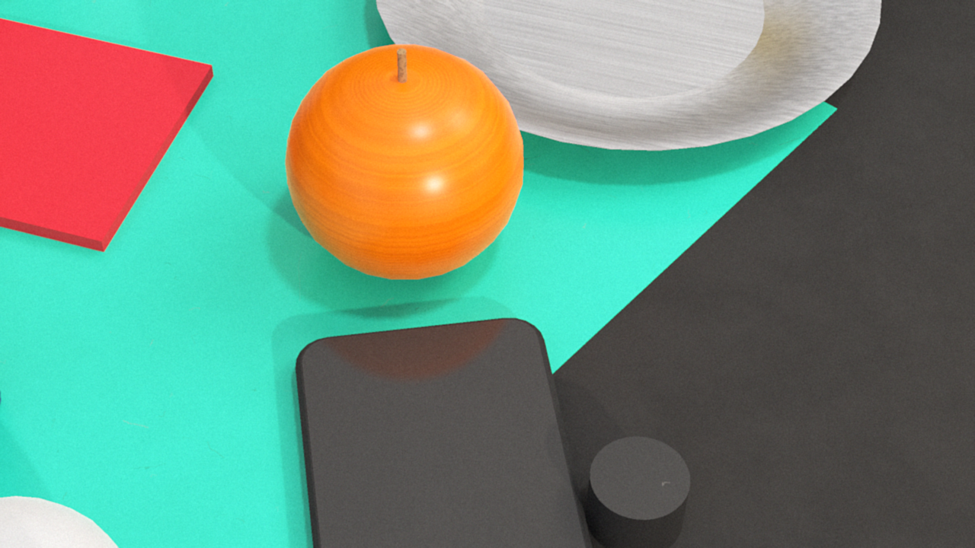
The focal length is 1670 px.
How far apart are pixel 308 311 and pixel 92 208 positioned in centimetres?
7.5

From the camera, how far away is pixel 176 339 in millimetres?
470

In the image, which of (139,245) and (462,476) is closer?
(462,476)

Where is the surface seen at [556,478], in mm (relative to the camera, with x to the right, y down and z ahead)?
(18, 53, 430)

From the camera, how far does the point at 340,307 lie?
47.8 cm

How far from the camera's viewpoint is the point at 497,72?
1.741ft

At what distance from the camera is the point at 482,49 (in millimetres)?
542

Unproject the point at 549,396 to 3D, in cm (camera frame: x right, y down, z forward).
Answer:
(1.7, 3.3, 44.8)

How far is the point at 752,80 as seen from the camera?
532 mm

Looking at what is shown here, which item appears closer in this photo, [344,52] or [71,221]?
[71,221]

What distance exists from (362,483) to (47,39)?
0.208 meters

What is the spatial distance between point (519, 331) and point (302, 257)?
72 mm

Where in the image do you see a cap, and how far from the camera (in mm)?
(637, 494), 416 mm

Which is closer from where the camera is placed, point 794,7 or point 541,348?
point 541,348

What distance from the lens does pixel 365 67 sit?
17.96 inches

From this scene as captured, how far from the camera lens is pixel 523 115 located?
1.677 ft

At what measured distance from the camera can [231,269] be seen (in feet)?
1.599

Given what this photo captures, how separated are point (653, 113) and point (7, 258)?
200mm
